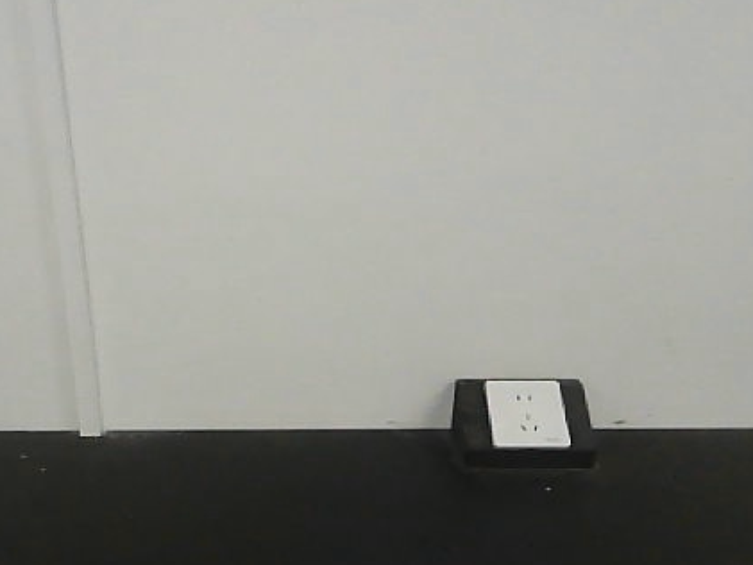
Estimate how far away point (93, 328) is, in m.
1.003
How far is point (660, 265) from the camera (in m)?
0.995
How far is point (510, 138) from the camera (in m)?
0.927
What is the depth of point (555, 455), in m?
0.983
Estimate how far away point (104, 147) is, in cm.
92.7
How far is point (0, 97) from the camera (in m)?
0.908
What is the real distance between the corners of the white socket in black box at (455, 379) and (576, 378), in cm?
14.3
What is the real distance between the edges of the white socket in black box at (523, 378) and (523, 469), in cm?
11.0
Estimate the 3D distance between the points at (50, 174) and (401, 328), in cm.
41.9
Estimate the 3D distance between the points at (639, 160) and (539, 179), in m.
0.110
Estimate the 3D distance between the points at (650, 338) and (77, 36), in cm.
71.3
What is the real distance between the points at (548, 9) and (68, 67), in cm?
48.6
